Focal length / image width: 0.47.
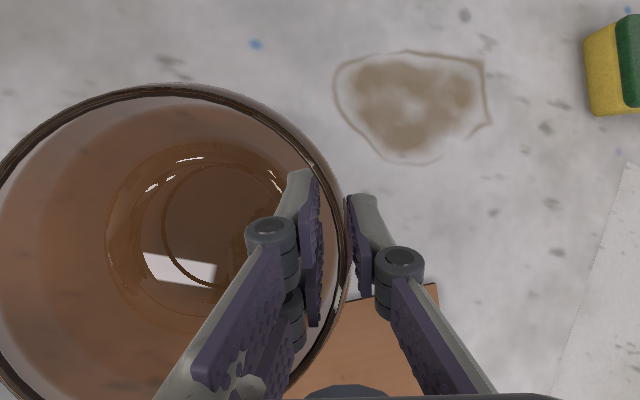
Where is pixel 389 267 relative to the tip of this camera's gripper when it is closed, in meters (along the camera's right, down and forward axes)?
(0.014, 0.007, -0.040)

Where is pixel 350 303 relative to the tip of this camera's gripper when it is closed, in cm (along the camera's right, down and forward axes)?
(1.4, 5.5, 7.7)

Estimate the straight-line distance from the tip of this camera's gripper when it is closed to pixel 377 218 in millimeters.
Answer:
20

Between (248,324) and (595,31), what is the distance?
34.2cm

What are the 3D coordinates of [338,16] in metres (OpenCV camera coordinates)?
(0.013, -0.124, 0.213)

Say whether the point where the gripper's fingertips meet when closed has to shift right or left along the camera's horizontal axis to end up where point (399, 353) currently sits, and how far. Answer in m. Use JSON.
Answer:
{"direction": "right", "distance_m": 0.048}

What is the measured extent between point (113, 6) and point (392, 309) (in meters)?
0.227

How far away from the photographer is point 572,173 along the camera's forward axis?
0.248m

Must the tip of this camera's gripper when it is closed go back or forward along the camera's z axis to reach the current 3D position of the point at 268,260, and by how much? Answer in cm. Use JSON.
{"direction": "back", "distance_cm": 5.4}

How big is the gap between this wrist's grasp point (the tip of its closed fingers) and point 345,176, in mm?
87

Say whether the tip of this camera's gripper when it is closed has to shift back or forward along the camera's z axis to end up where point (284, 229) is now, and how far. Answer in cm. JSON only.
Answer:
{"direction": "back", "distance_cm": 4.2}

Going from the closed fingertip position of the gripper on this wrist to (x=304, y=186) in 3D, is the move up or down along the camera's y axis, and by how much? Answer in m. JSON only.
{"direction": "up", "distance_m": 0.018}

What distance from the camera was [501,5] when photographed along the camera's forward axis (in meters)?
0.237

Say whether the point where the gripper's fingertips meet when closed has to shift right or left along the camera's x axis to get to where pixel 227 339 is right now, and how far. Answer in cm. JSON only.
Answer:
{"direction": "left", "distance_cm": 2.3}

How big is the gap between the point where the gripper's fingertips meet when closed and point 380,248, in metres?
0.031

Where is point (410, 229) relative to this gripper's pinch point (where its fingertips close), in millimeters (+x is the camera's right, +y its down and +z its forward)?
(57, 8, 90)

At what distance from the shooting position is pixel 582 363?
247 mm

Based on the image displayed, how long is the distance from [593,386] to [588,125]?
0.206 meters

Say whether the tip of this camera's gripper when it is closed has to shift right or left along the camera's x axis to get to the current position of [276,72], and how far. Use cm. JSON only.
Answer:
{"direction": "left", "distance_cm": 3.5}

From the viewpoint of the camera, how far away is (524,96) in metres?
0.240
